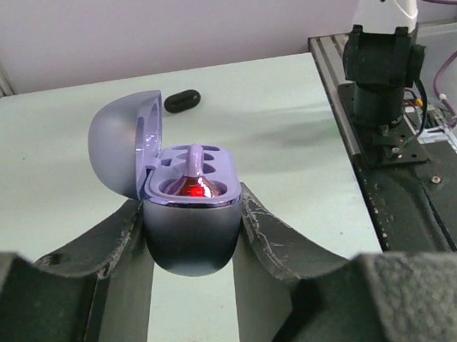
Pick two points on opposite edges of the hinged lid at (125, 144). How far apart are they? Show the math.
Physical size ≈ 2.9 cm
Edges: (125, 97), (125, 195)
Apparent size = 195 - 97 = 98 px
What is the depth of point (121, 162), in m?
0.10
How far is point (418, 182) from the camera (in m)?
0.43
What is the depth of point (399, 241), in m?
0.37
